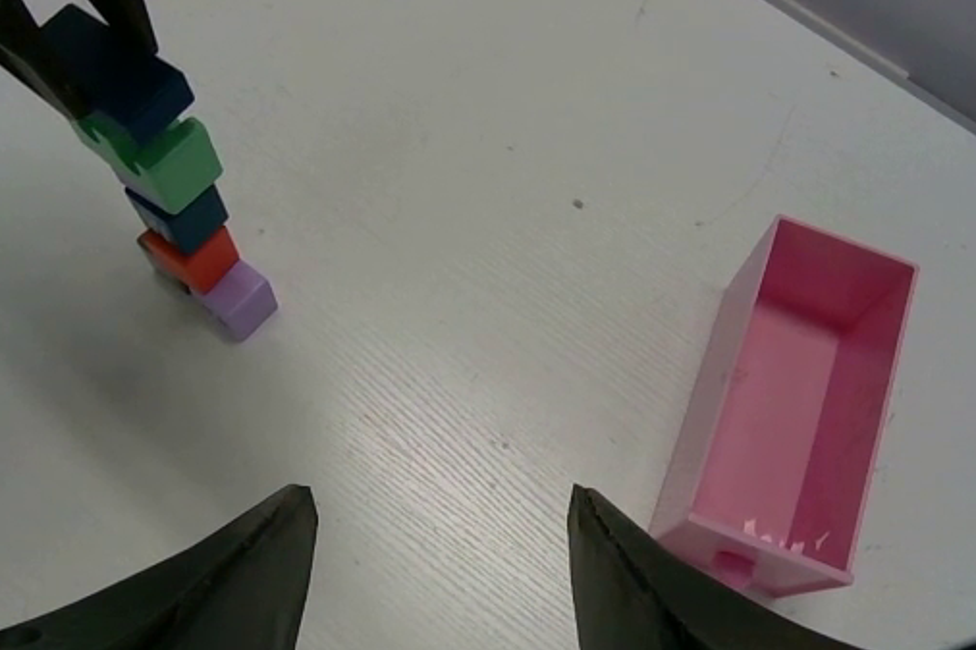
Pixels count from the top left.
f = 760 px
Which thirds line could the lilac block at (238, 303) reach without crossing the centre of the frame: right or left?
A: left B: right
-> A
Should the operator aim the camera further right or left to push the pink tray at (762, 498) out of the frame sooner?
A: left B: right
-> A
